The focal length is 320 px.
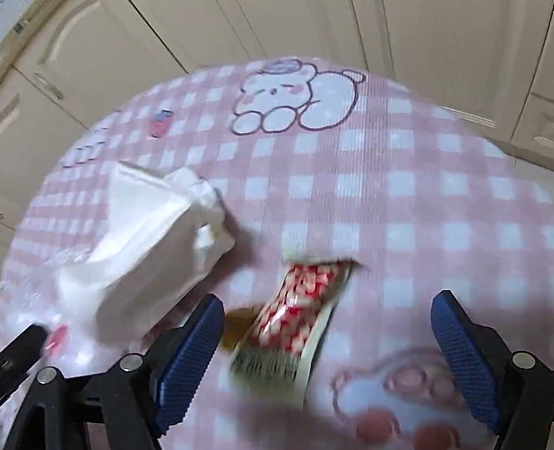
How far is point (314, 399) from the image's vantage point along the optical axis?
12.1 centimetres

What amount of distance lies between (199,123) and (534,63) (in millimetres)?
635

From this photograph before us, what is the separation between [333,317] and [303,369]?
0.085 ft

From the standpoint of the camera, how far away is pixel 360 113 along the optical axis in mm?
155

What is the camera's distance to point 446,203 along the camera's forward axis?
0.409 feet

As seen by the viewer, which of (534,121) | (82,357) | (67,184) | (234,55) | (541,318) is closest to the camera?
(541,318)

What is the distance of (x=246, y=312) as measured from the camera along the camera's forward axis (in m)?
0.146

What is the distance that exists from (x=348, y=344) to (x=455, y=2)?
1.994 feet

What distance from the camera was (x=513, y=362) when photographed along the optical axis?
2.45 inches

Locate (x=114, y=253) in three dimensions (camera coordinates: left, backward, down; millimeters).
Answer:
(74, -134, 13)

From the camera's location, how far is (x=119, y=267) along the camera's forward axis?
12.7cm

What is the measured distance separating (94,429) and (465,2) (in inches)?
29.14

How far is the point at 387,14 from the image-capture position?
1.761ft

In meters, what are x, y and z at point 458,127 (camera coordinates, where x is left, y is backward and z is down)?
(-0.089, -0.138, -0.049)

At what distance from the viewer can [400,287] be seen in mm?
122

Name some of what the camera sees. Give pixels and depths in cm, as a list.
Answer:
- white tissue (153, 244): 12.6 cm
- snack wrapper (292, 326): 12.9 cm
- desk (431, 203): 12.7 cm

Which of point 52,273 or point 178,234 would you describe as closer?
point 178,234

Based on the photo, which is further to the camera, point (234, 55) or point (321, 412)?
point (234, 55)
